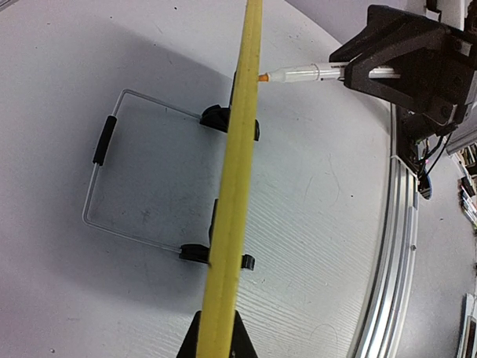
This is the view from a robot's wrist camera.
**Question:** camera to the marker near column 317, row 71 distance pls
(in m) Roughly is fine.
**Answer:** 0.13

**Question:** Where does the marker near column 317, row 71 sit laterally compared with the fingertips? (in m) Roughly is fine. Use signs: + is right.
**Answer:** 0.05

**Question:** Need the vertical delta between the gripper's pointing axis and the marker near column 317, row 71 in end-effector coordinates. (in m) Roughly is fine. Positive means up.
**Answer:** 0.09

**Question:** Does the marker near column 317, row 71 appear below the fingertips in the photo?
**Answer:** no

